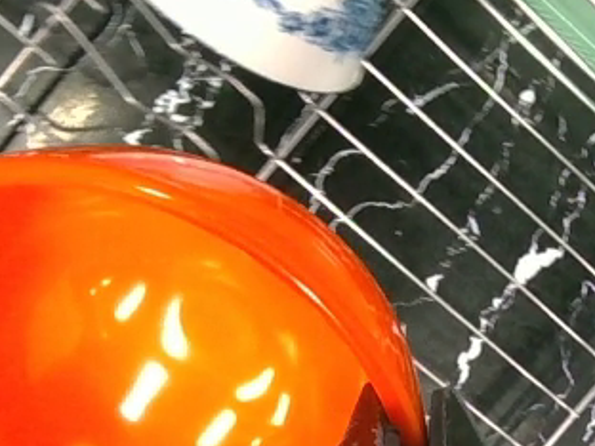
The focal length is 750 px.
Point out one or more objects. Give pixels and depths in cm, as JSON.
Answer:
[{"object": "orange-red bowl", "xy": [96, 344], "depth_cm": 16.7}]

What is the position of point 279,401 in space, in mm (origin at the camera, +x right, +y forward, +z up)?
(-4, 161, -38)

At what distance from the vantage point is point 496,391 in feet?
1.235

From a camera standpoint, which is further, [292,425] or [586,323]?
[586,323]

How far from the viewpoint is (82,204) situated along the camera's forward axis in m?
0.149

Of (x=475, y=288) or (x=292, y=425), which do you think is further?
(x=475, y=288)

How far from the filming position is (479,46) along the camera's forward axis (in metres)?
0.370

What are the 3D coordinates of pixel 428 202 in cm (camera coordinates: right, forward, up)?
(6.5, 37.1, 1.0)

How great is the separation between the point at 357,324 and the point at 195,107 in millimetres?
277

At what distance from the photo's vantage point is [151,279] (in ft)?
0.529

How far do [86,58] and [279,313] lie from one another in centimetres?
25.7

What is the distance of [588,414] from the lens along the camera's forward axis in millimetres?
375

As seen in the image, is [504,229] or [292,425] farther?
[504,229]

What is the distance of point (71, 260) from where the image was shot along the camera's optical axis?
0.158 m

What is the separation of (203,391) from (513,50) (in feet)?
0.886

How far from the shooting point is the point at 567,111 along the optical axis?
0.370 meters

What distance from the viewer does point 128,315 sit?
16.5 centimetres

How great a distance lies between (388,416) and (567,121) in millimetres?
295
